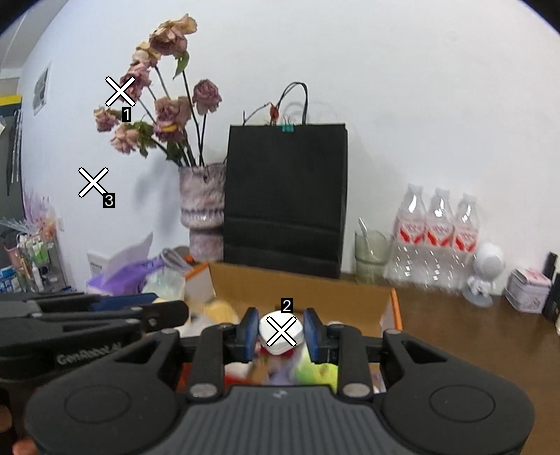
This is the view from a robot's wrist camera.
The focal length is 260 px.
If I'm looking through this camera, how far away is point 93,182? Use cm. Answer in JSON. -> {"answer_cm": 90.1}
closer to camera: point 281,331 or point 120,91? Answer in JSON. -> {"answer": "point 281,331"}
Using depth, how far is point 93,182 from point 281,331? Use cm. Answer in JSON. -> {"answer_cm": 118.9}
